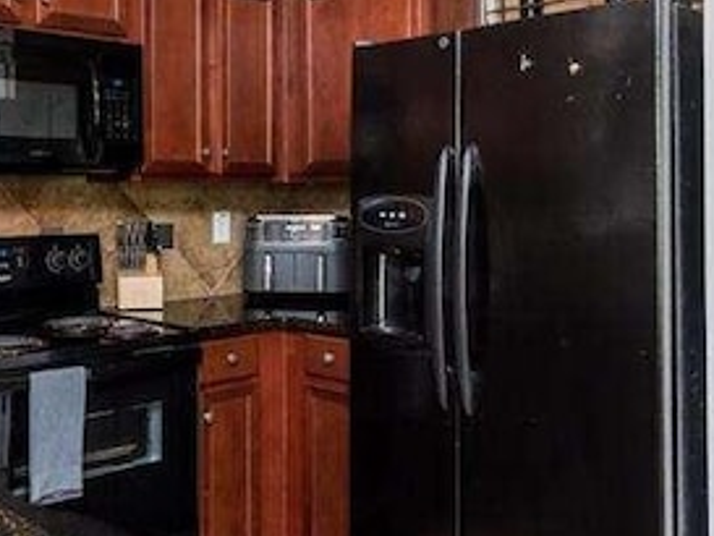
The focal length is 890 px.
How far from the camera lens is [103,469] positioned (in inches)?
100

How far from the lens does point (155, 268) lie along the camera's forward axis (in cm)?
328

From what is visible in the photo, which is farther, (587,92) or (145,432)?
(145,432)

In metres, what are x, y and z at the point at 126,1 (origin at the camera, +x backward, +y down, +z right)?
(-2.84, -0.89, -0.77)

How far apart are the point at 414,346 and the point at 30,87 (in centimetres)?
137

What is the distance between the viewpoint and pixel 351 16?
324 centimetres

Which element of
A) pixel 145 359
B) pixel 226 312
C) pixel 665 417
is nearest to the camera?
pixel 665 417

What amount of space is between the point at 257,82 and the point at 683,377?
1879mm

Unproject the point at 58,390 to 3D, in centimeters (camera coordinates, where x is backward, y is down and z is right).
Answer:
(-238, 34, -82)

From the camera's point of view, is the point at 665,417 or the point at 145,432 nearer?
the point at 665,417

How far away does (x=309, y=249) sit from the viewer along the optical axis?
327 cm

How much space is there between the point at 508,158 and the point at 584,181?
207mm

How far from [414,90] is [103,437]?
4.38ft

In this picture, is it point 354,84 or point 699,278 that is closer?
point 699,278

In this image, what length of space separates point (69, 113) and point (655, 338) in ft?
5.88

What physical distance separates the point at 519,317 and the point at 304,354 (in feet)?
3.19

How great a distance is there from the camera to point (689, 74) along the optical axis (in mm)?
2117

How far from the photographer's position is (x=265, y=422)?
307 cm

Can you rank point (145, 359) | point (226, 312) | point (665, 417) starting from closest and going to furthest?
point (665, 417) → point (145, 359) → point (226, 312)

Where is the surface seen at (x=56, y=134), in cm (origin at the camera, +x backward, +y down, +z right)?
(-267, -42, -94)

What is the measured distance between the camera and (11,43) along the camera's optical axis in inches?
98.7

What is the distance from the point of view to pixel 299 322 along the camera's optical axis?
3.03m

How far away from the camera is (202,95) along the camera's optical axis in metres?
3.13
